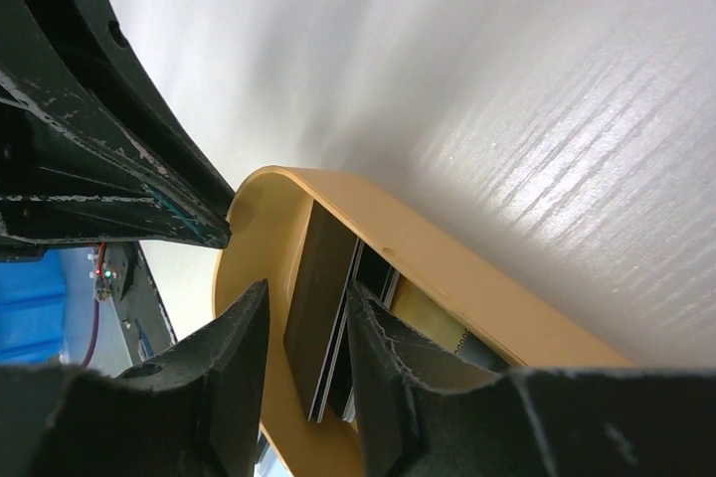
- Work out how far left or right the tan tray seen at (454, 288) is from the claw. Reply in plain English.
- Relative to the jaws, the side-to-side position of the tan tray seen at (454, 288) is 3.7 cm to the right.
